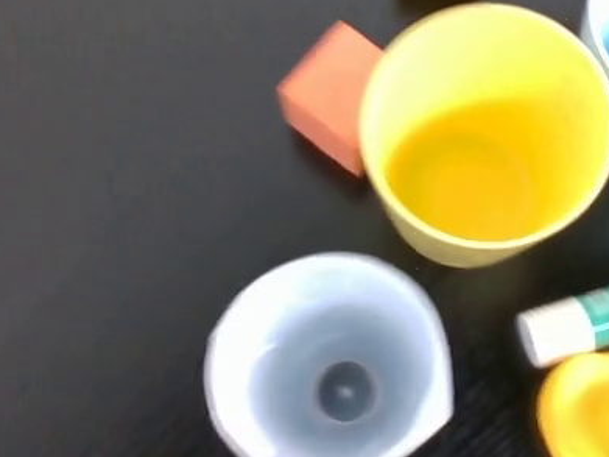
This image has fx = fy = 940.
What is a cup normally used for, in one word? drinking
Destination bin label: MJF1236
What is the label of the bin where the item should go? MJF1236
How far does the orange block located at column 329, row 95 lie from the point of view of this shot, in centimeters? 33.8 cm
If you measured straight from point column 592, row 226 to the orange block located at column 329, row 95 with a ruler, what would you get, in centimeters? 11.5 cm
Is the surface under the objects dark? yes, it is dark
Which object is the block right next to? the yellow cup
